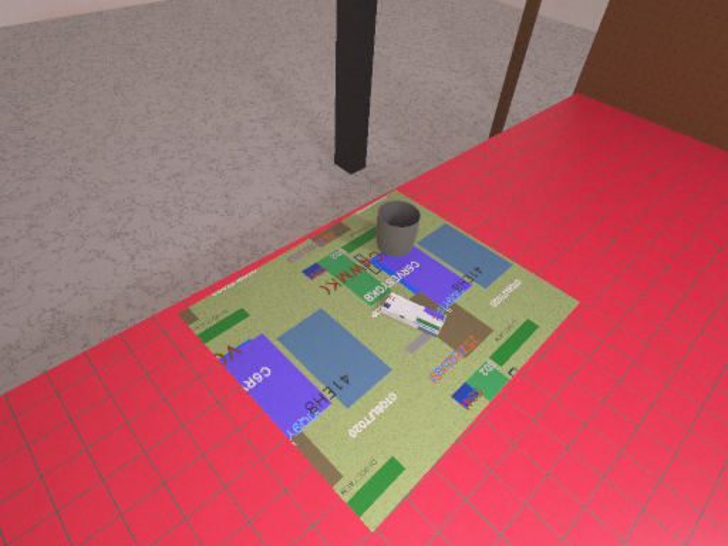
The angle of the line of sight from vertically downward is 44 deg.
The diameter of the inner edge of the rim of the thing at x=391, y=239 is 7.6 cm.
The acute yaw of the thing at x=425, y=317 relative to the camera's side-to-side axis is 28 deg.
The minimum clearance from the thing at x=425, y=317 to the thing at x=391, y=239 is 10.1 cm.
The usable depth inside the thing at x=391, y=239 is 6.8 cm.
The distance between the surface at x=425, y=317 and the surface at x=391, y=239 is 16.4 cm.
